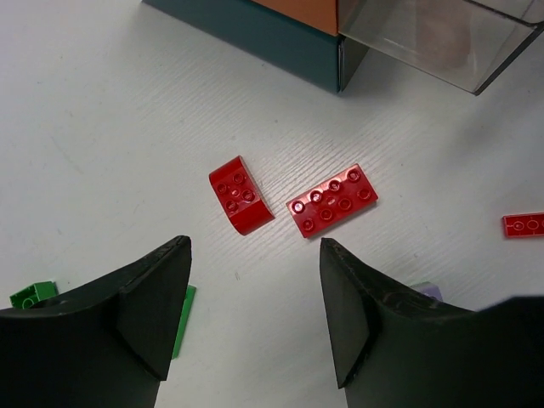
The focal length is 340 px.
### Which side of the curved red brick at column 241, row 194, right or left from the camera's view, is farther from the flat red brick at column 332, row 201 for a hand to reach in?
left

### If the image were spun a whole turn in its own plane, would the curved red brick at column 241, row 194 lie to the right or left of the flat red brick at column 332, row 201?
left

